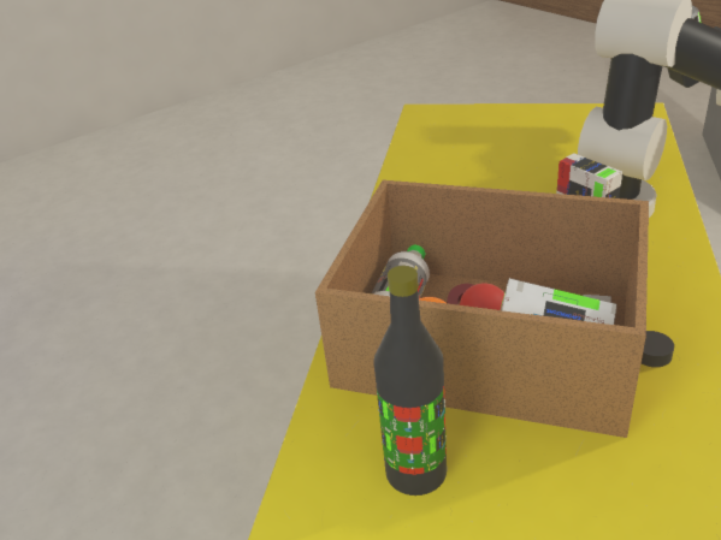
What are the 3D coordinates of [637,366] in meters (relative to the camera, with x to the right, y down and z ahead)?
(0.321, 0.112, 0.842)

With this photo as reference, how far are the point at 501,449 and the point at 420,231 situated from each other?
40.1cm

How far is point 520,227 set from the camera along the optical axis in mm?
1120

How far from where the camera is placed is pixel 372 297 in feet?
3.004

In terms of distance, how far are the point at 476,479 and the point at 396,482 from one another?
0.320ft

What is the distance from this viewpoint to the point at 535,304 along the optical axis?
0.910 metres

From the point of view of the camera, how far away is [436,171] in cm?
152.5

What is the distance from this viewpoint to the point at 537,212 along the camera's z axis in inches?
43.11

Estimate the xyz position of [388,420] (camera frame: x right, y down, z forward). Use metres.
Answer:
(0.031, 0.168, 0.812)

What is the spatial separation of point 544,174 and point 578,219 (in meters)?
0.411

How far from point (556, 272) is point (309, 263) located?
1526 mm

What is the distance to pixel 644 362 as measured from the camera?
1.010m

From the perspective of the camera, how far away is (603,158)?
125.5 centimetres

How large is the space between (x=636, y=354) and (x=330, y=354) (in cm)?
39.2

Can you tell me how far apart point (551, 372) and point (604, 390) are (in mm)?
66

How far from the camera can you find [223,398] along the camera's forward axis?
2082 millimetres

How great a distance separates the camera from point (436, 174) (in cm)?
151.2

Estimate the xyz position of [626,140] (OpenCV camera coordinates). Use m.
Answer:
(0.447, -0.218, 1.221)
